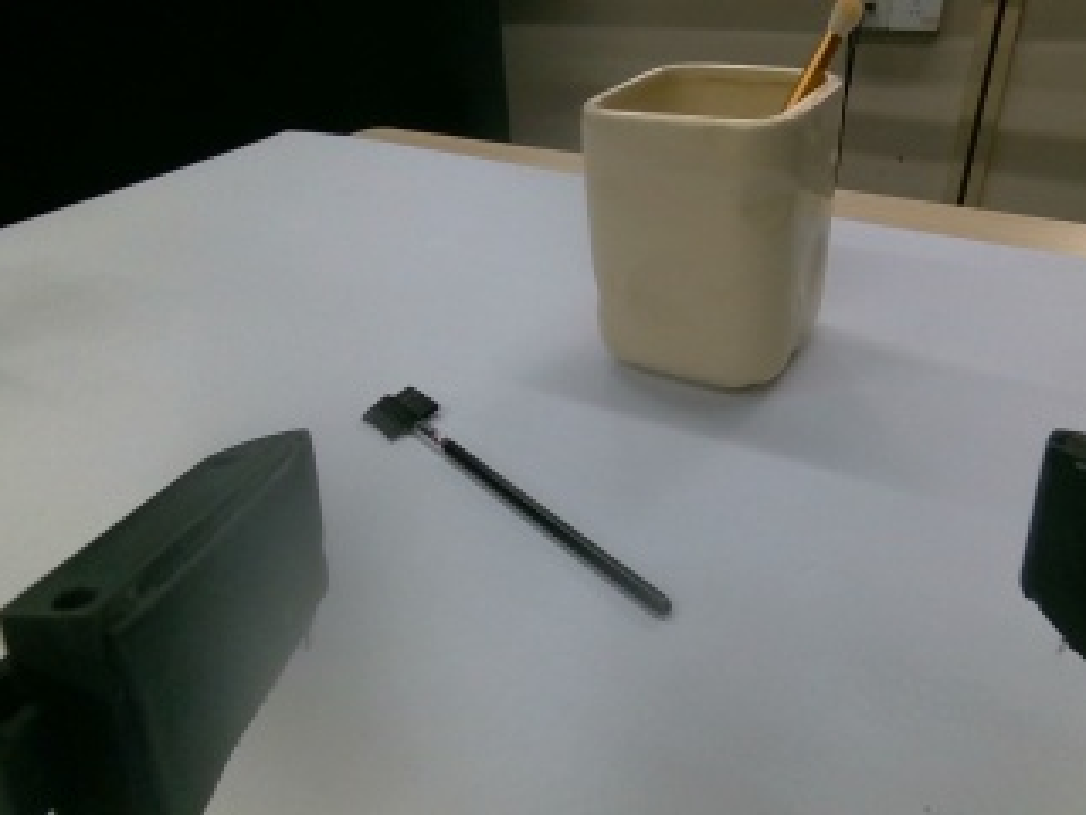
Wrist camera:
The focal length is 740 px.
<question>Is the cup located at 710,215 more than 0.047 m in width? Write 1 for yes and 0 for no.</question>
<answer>1</answer>
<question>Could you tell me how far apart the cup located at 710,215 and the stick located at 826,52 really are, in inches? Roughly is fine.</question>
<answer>approx 3 in</answer>
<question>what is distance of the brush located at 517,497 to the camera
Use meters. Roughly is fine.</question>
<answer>0.26 m or so.</answer>
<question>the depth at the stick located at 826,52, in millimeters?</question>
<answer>Estimated at 280 mm.</answer>
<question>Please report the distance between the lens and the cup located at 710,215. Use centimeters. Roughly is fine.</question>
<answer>That's 26 cm.</answer>
